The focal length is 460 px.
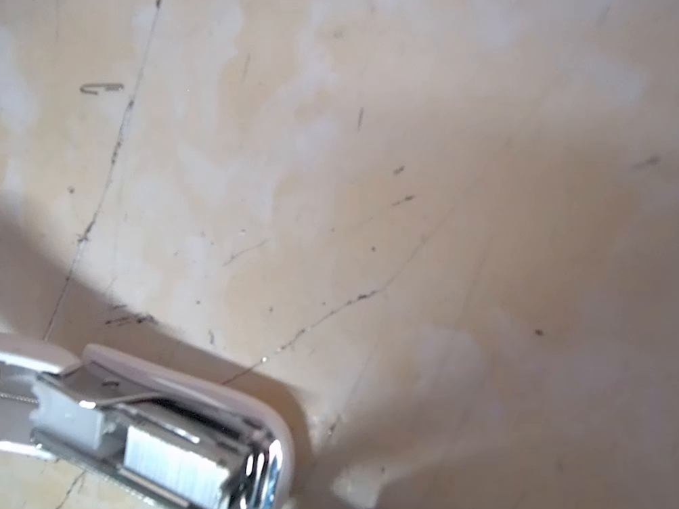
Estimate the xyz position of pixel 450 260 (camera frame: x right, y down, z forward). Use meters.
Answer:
(0.021, 0.001, 0.087)

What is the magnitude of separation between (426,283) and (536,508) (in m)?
0.045

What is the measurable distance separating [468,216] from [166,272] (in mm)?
68

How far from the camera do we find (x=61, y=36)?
108mm

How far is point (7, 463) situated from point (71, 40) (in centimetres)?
11.4

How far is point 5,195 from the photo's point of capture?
0.118 meters

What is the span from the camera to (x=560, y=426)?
0.083 meters

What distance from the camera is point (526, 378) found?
8.4cm

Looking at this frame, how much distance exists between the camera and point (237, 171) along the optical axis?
0.098m

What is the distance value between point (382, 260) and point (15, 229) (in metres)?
0.100

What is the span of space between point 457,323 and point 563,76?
43 millimetres

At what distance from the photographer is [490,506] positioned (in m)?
0.088

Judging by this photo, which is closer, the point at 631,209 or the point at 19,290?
the point at 631,209

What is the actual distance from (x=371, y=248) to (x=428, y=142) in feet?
0.069

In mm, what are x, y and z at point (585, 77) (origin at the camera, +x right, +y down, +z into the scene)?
(40, -27, 79)

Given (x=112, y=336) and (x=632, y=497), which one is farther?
(x=112, y=336)

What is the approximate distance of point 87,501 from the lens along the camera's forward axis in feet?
0.389

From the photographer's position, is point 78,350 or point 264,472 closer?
point 264,472

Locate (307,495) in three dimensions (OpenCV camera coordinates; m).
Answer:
(-0.007, 0.051, 0.099)

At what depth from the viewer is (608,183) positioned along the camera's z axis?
0.258 ft

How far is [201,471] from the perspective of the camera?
0.088m
